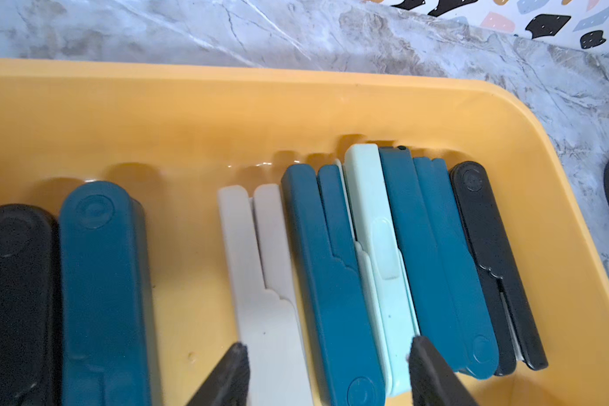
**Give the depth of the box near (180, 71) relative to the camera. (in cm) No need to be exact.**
Roughly 13 cm from the viewpoint.

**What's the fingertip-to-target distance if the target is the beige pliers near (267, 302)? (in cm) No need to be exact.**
I'd put it at 6 cm.

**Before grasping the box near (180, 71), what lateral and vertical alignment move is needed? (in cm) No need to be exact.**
6 cm left and 7 cm up should do it.

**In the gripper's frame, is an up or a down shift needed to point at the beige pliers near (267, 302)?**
To aim directly at the beige pliers near (267, 302), the end effector must shift, in its own frame, down.

